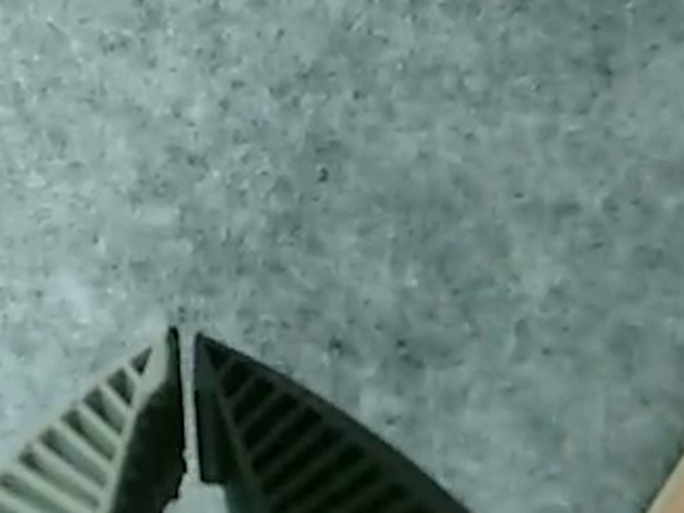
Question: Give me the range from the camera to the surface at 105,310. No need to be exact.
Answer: 147 mm

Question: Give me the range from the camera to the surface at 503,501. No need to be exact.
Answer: 156 mm

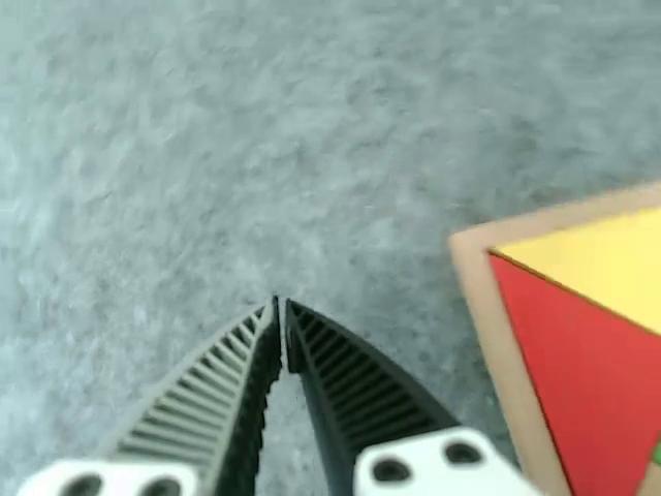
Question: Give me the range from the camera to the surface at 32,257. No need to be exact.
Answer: 202 mm

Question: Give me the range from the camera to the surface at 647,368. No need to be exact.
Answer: 147 mm

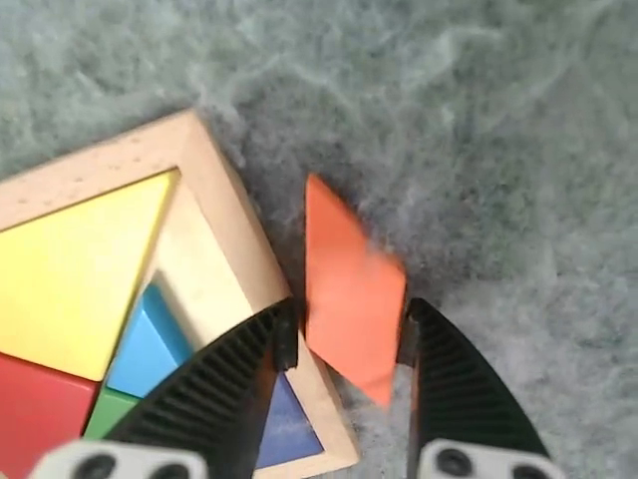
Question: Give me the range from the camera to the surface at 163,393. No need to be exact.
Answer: 88 mm

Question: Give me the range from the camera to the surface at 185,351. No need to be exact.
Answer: 129 mm

